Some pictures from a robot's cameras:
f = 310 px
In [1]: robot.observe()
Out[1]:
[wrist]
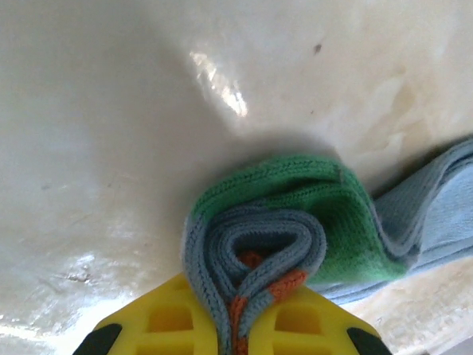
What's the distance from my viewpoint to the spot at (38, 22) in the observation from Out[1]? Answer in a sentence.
Seen from the camera, the spot at (38, 22) in the observation from Out[1] lies at a depth of 0.046 m.

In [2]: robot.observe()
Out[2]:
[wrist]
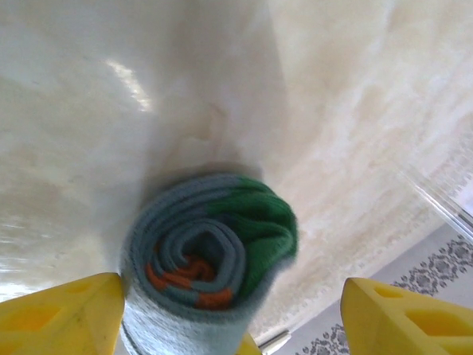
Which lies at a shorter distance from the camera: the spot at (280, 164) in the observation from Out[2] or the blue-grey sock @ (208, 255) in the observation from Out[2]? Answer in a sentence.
Of the spot at (280, 164) in the observation from Out[2] and the blue-grey sock @ (208, 255) in the observation from Out[2], the one in front from the camera's view is the blue-grey sock @ (208, 255) in the observation from Out[2].

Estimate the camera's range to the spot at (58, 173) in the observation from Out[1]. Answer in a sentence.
The distance between the lens and the spot at (58, 173) in the observation from Out[1] is 0.063 m.

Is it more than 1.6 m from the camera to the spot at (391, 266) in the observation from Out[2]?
no

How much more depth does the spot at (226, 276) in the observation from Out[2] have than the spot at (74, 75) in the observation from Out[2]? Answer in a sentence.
The spot at (226, 276) in the observation from Out[2] is farther from the camera than the spot at (74, 75) in the observation from Out[2] by 0.035 m.

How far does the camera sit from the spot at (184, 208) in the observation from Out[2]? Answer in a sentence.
The camera sees the spot at (184, 208) in the observation from Out[2] at a depth of 0.111 m.

